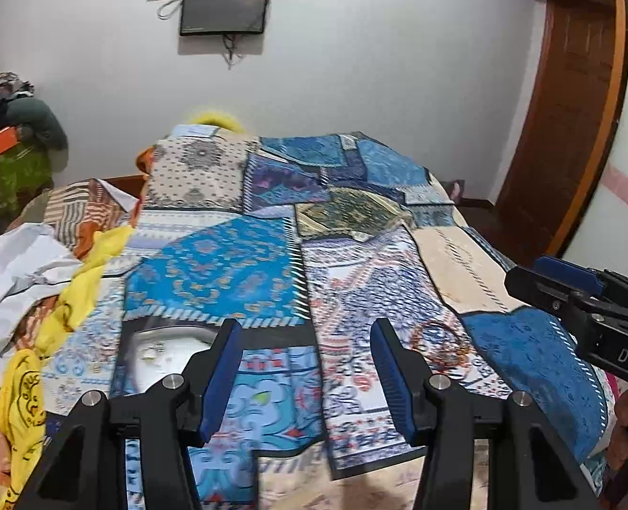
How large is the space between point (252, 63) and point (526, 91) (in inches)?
75.33

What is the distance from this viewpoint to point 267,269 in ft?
1.201

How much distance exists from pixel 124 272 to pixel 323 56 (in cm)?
136.2

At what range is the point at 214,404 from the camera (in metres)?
0.075

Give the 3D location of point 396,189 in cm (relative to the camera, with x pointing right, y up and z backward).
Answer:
(21.2, 16.7, -71.4)

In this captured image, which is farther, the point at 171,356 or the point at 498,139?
the point at 498,139

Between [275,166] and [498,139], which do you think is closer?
[275,166]

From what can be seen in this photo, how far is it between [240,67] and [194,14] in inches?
14.65

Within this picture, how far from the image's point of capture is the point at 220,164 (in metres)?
0.614

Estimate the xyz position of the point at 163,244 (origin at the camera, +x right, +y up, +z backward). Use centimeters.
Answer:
(-28.6, 2.0, -50.4)

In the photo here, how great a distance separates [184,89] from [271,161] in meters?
0.907

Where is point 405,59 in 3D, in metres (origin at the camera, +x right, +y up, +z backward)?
(0.513, 1.075, -1.294)

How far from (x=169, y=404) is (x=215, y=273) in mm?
302

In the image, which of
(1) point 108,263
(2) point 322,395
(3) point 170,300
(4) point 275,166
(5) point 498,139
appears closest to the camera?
(2) point 322,395

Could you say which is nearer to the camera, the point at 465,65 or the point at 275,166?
the point at 275,166

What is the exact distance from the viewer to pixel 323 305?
34.2 cm

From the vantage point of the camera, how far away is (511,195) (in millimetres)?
1828

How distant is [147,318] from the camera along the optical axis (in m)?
0.274

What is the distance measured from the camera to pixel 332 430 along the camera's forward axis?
188 millimetres

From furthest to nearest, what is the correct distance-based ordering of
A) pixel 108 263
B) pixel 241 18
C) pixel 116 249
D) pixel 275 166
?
pixel 241 18
pixel 275 166
pixel 116 249
pixel 108 263

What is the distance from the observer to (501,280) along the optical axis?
38.3 centimetres

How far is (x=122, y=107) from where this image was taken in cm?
110.8

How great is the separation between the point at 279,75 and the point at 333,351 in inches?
54.80
